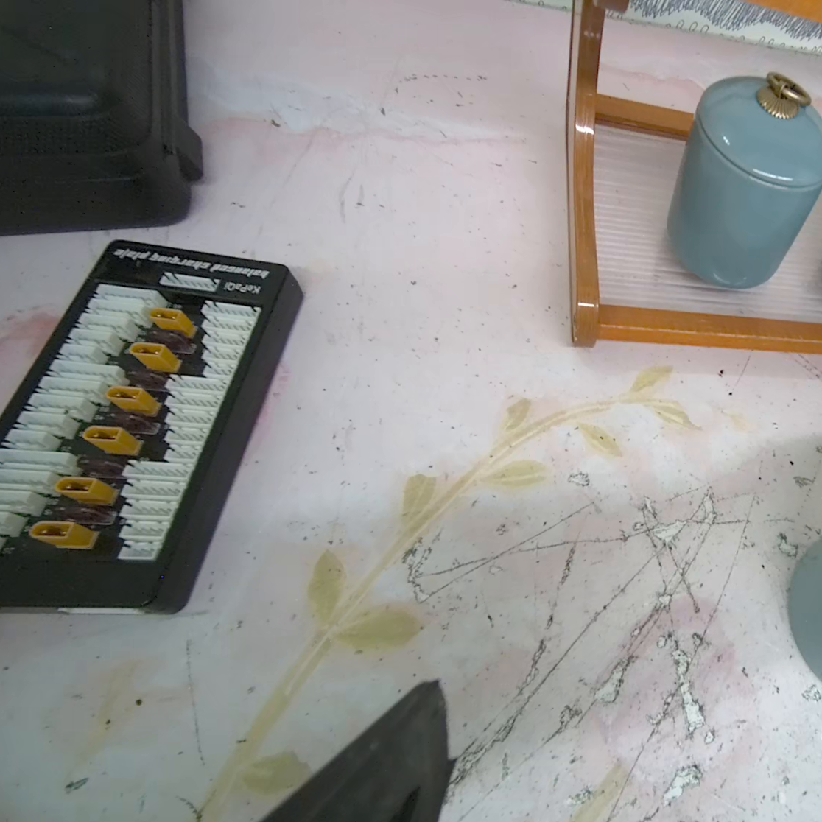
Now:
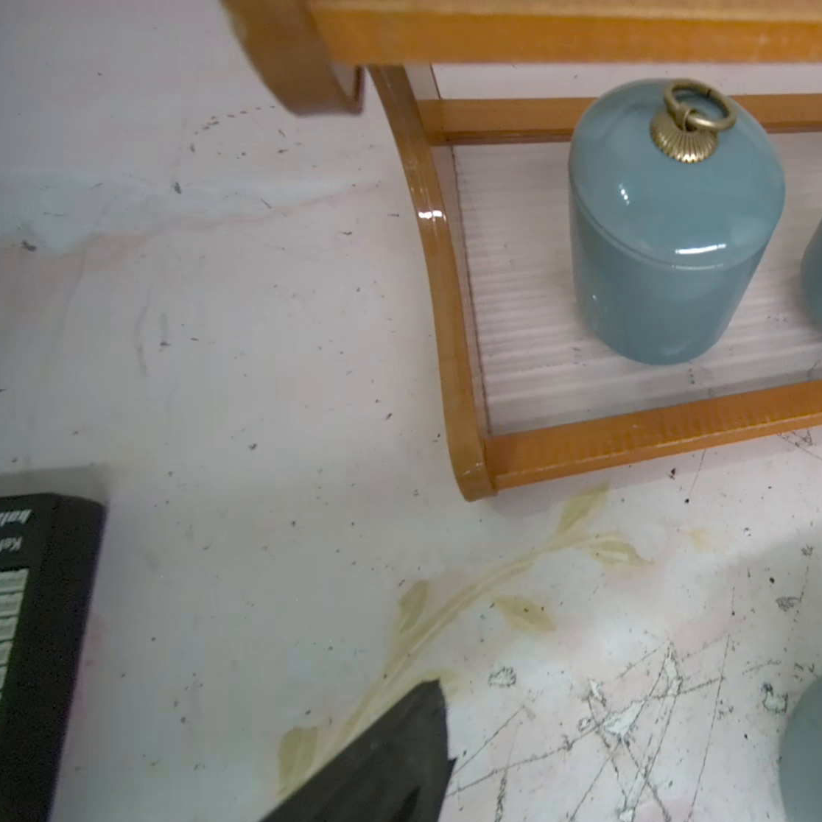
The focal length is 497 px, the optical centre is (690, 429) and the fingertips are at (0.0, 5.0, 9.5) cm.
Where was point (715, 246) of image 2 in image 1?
[786, 178]
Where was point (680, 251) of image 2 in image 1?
[764, 173]
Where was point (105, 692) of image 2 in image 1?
[284, 416]
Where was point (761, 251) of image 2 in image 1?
[814, 194]
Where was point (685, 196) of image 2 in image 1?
[774, 139]
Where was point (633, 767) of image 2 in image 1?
[673, 566]
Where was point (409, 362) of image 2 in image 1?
[534, 254]
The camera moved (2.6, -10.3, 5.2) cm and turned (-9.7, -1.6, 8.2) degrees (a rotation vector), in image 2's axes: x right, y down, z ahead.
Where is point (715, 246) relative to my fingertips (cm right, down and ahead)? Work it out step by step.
Same point in image 1: (786, 178)
Lens distortion: small
With the camera's turn undone = (786, 178) rotated by (9.7, 1.6, -8.2) degrees = (764, 46)
Parallax in y = 46 - 246 = -200 px
Pixels from centre = 46 - 429 = -383 px
Depth = (focal length * move down - pixels from centre * move ahead) / parallax = (497 * (-10.3) - (-383) * 5.2) / (-200) = (-5119.1 - (-1991.6)) / (-200) = -3127.5 / (-200) = 15.6 cm
Right of the camera ~ 0.8 cm
Down from the camera ~ -5.4 cm
From the fingertips = (right, down, depth) - fingertips = (0.8, -5.4, 15.6) - (0.0, 5.0, 9.5) = (0.8, -10.4, 6.1) cm
Between the fingers? no
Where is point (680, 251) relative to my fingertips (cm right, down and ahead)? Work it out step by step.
Same point in image 1: (764, 173)
Lens distortion: small
With the camera's turn undone = (764, 173) rotated by (9.7, 1.6, -8.2) degrees = (739, 44)
Parallax in y = 44 - 251 = -207 px
Pixels from centre = 44 - 429 = -385 px
Depth = (focal length * move down - pixels from centre * move ahead) / parallax = (497 * (-10.3) - (-385) * 5.2) / (-207) = (-5119.1 - (-2002)) / (-207) = -3117.1 / (-207) = 15.1 cm
Right of the camera ~ -0.3 cm
Down from the camera ~ -5.1 cm
From the fingertips = (right, down, depth) - fingertips = (-0.3, -5.1, 15.1) - (0.0, 5.0, 9.5) = (-0.3, -10.1, 5.6) cm
Between the fingers? no
